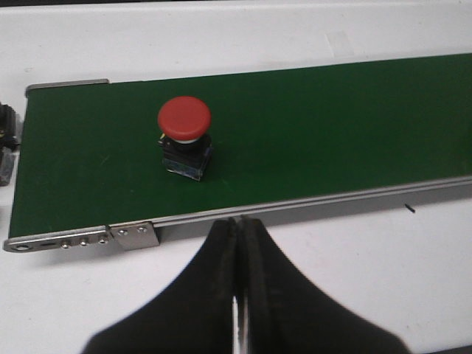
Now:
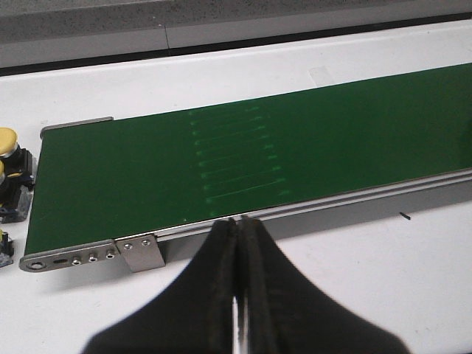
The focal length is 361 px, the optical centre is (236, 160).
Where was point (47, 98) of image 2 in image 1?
[32, 41]
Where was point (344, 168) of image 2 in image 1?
[357, 163]
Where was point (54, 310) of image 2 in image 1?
[42, 285]
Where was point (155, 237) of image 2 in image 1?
[152, 224]
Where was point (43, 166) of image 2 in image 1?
[29, 132]
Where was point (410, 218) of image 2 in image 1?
[414, 211]
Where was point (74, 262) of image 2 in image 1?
[64, 246]
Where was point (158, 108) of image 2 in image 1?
[157, 64]
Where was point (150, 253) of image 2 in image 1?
[145, 237]
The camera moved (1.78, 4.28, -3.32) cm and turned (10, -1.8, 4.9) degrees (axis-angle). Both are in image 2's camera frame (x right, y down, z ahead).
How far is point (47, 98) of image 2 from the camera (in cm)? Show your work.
Match in image 1: (32, 41)
Lens distortion: small
With the camera's turn undone = (32, 41) rotated by (-10, 1.8, -4.9) degrees = (47, 125)
Shift in y = 125 - 98 = 27 px
Pixels from centre = 125 - 160 = -35 px
Depth = (focal length * move down - pixels from centre * move ahead) / shift = (361 * 4.28 - (-35) * (-3.32)) / 27 = (1545.08 - 116.2) / 27 = 1428.88 / 27 = 52.9 cm
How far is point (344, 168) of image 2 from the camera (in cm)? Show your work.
Match in image 1: (357, 163)
Lens distortion: small
With the camera's turn undone = (357, 163) rotated by (-10, 1.8, -4.9) degrees = (374, 216)
Shift in y = 216 - 168 = 48 px
Pixels from centre = 216 - 160 = 56 px
Depth = (focal length * move down - pixels from centre * move ahead) / shift = (361 * 4.28 - 56 * (-3.32)) / 48 = (1545.08 - (-185.92)) / 48 = 1731 / 48 = 36.1 cm
